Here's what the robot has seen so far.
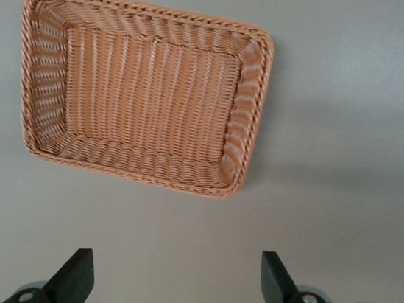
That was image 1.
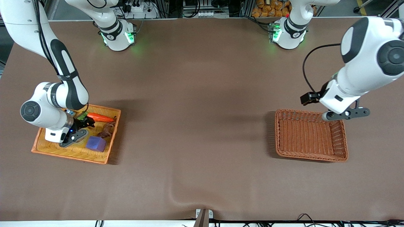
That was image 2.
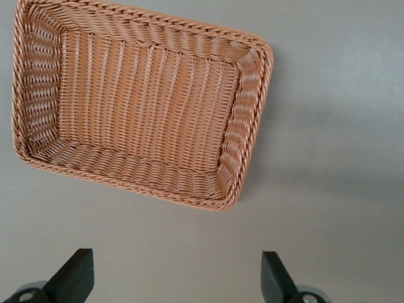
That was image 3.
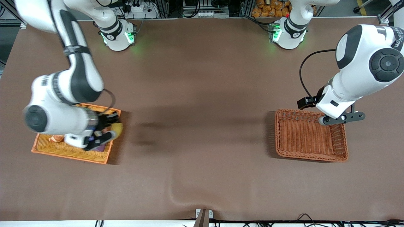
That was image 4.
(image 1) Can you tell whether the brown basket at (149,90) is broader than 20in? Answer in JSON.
{"value": false}
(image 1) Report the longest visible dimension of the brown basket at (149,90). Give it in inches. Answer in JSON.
{"value_in": 13.6}
